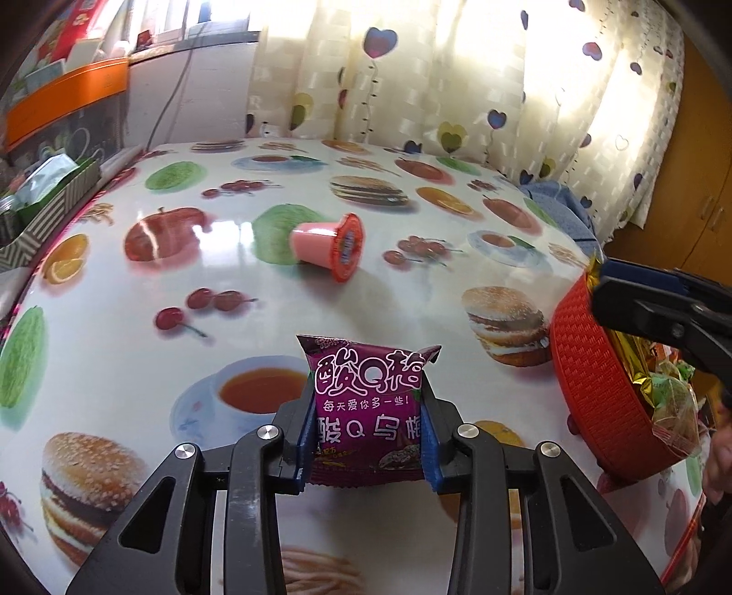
[INFO] est. distance the spot at x=517, y=430 to the spot at x=262, y=386 (m): 0.150
[INFO] the spot at x=552, y=147 depth (m): 0.553
[INFO] the spot at x=250, y=375 → the spot at x=552, y=147 length (m): 0.862
[INFO] lens-to-spot at x=158, y=397 distance (m): 0.112
